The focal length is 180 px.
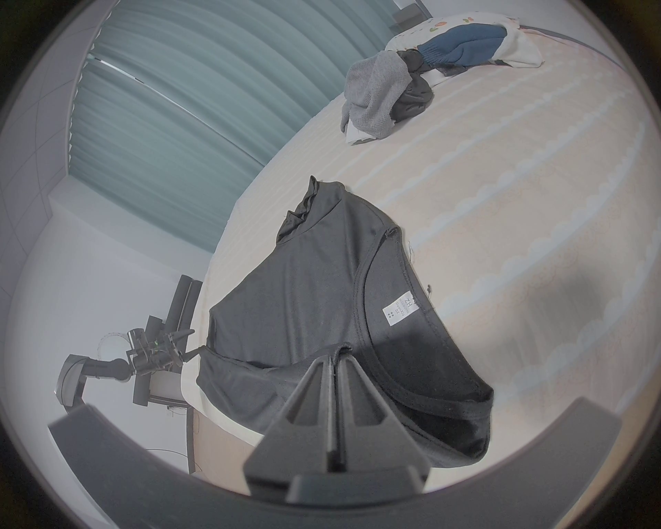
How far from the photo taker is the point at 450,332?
0.120m

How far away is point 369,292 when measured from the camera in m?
0.184

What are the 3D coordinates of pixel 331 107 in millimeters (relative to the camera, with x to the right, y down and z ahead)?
(3, -863, 786)

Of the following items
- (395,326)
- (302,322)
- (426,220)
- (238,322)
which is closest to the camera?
(395,326)

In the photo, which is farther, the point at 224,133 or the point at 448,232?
the point at 224,133

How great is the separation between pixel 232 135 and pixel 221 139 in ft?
0.388

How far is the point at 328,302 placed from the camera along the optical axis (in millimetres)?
214

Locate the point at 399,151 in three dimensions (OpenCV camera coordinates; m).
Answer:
(0.110, -0.181, 0.245)

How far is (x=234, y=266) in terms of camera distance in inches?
23.55

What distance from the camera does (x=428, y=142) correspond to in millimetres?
211

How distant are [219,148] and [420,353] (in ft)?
6.279

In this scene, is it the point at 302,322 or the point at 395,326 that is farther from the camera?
the point at 302,322

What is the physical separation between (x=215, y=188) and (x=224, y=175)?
209mm

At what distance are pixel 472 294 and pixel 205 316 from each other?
33.21 inches

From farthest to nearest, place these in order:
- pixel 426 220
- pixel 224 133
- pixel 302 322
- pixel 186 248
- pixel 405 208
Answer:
pixel 186 248 → pixel 224 133 → pixel 302 322 → pixel 405 208 → pixel 426 220

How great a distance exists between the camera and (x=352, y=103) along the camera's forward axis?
1.006ft

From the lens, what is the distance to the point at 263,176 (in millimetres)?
1043

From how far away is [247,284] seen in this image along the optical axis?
410 mm

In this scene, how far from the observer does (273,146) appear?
1313 mm

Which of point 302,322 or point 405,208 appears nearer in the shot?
point 405,208

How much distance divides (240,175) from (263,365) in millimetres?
1777

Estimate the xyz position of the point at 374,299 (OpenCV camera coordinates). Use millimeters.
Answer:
(45, 35, 177)

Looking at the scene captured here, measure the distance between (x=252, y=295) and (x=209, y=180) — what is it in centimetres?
181.2
